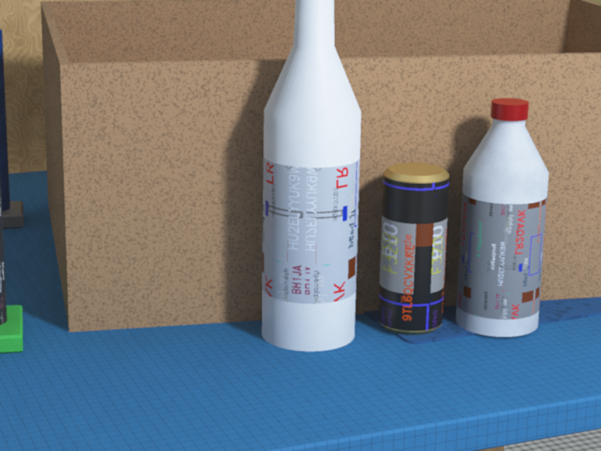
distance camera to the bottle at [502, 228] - 42.3 inches.
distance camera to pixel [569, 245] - 46.5 inches.
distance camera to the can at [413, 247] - 42.4 inches.
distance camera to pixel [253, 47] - 57.9 inches.
